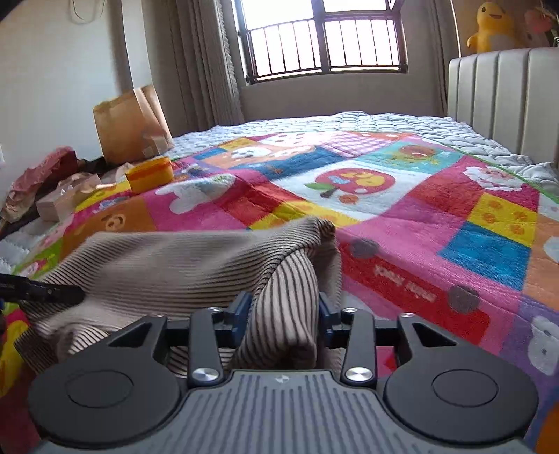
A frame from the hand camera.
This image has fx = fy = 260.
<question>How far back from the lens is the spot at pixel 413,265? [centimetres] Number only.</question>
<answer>20.1</answer>
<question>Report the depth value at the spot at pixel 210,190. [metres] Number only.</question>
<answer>0.421</answer>
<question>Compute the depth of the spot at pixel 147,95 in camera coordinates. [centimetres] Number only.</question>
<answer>92.4</answer>
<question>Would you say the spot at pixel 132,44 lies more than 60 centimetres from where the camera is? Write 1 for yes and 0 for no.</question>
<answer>1</answer>
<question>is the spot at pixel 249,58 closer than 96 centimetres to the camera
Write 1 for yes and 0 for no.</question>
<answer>0</answer>
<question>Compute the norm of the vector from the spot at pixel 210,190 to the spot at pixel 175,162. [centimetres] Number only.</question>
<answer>45.2</answer>
